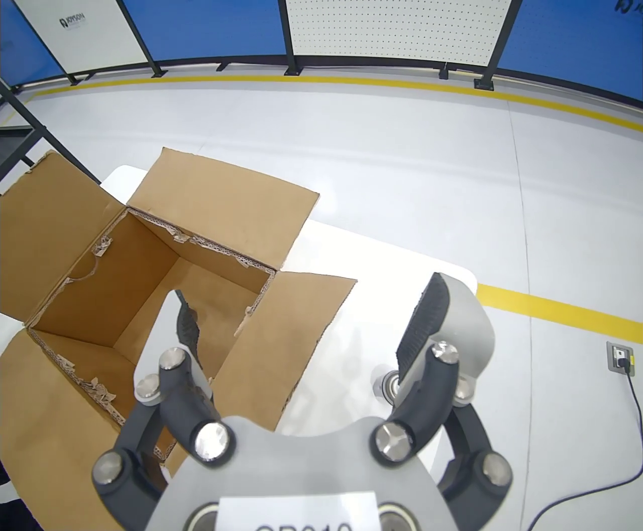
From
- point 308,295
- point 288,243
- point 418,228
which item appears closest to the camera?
point 308,295

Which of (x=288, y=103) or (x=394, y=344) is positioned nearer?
(x=394, y=344)

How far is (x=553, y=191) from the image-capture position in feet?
3.929

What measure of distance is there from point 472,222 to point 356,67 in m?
1.685

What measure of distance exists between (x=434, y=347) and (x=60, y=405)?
0.394m

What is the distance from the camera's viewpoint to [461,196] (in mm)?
1238

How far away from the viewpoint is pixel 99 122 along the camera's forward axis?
1990 mm

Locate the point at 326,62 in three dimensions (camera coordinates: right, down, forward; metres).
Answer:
(0.103, -1.730, 1.879)

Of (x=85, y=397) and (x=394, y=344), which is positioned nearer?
(x=85, y=397)

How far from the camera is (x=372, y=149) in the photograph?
1.466 meters

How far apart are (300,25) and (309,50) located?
0.589 feet

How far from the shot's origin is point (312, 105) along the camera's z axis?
5.691ft

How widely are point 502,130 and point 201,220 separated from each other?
1937 mm

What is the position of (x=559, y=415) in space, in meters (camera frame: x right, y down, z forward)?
(0.847, 0.490, 0.763)

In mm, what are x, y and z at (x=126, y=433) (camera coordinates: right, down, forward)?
(-57, 49, 71)

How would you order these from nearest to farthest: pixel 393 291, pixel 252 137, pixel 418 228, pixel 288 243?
pixel 288 243 < pixel 393 291 < pixel 418 228 < pixel 252 137

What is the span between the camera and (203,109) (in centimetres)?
186.5

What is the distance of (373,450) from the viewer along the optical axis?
0.182ft

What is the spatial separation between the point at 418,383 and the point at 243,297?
0.414 metres

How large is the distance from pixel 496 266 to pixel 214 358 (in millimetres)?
1190

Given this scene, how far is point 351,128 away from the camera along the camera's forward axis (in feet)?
5.167

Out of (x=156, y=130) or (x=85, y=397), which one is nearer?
(x=85, y=397)

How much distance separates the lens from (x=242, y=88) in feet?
6.421
